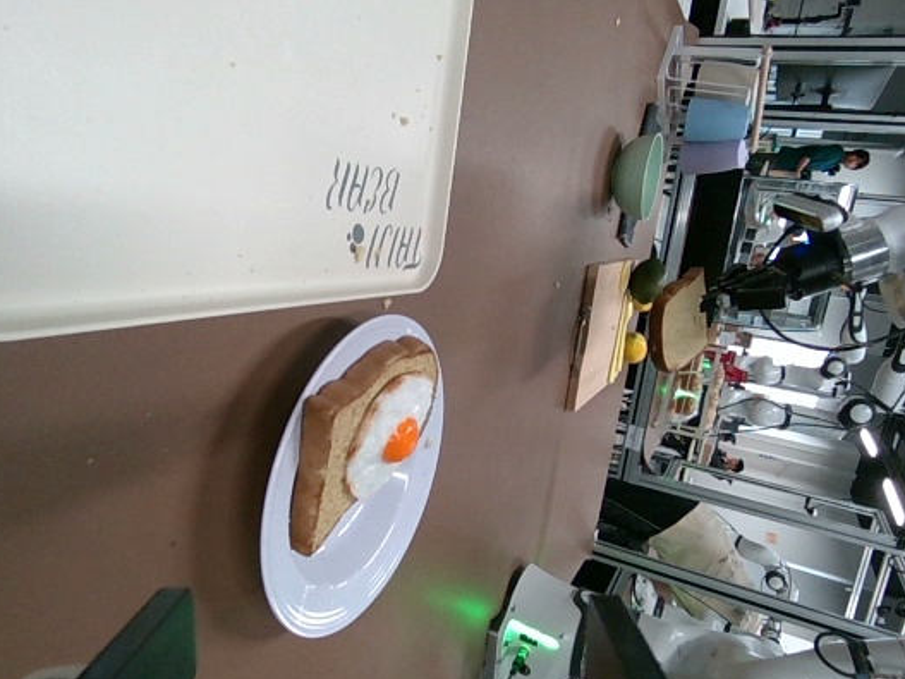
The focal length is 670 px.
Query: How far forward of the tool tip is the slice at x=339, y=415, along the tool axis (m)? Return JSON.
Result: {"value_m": 0.202}
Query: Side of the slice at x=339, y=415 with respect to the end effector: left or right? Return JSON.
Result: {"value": "left"}
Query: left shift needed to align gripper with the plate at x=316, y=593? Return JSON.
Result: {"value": true}
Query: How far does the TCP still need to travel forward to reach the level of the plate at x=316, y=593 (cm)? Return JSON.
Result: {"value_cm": 25.8}
